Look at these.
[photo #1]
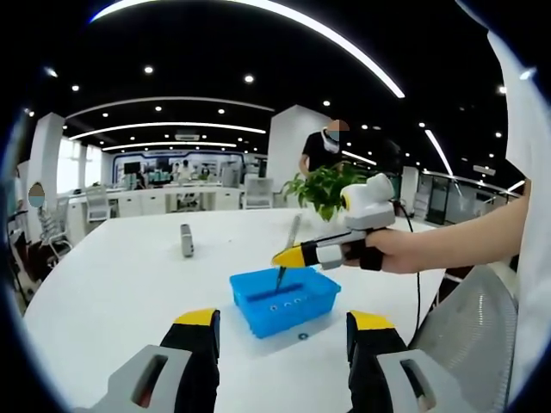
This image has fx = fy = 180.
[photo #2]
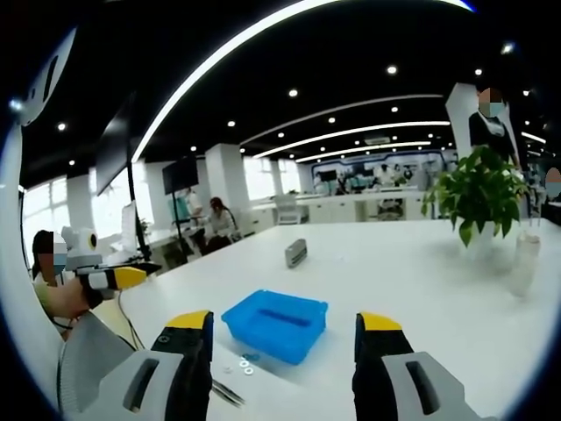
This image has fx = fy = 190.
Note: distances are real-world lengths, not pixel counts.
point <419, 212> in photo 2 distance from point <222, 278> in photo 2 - 254 cm
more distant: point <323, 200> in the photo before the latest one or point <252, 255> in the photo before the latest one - Point <323, 200> in the photo before the latest one
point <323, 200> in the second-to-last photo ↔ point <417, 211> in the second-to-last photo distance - 562 cm
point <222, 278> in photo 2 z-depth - 60 cm
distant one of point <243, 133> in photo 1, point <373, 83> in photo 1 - Point <243, 133> in photo 1
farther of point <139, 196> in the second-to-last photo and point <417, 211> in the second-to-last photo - Point <417, 211> in the second-to-last photo
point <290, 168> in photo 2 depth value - 545 cm
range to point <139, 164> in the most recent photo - 323 cm
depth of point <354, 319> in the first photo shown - 9 cm
